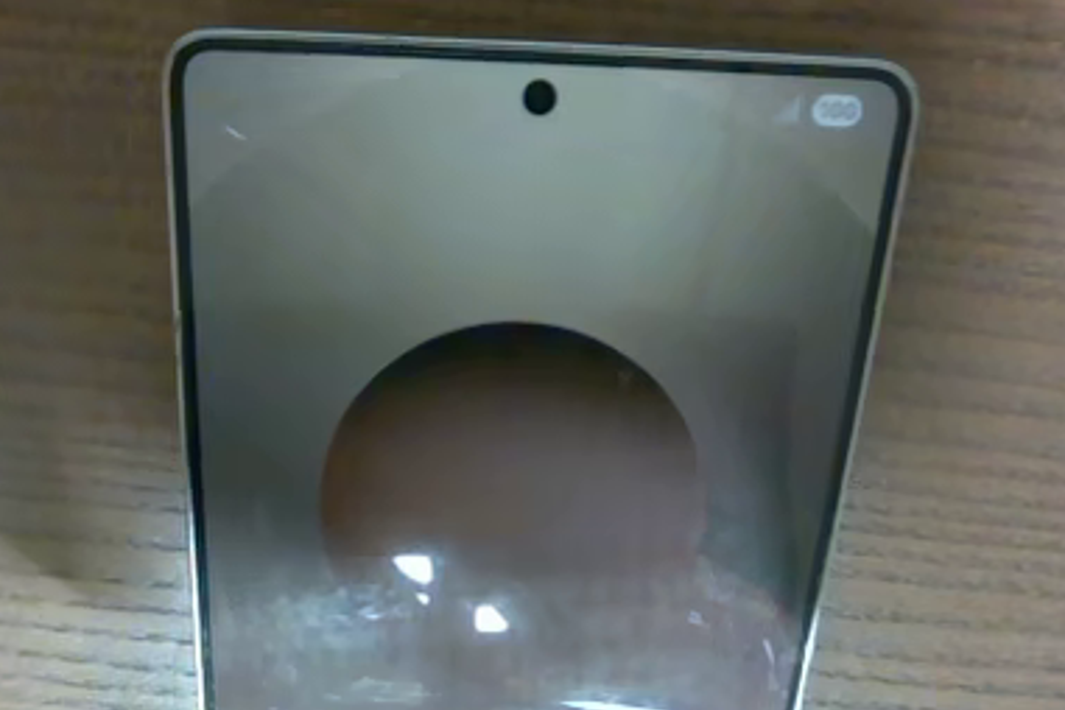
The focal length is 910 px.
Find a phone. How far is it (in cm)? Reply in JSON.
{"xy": [535, 244], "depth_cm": 9.9}
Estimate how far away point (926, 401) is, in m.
0.113
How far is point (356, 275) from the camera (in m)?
0.100
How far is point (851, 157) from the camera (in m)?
0.095
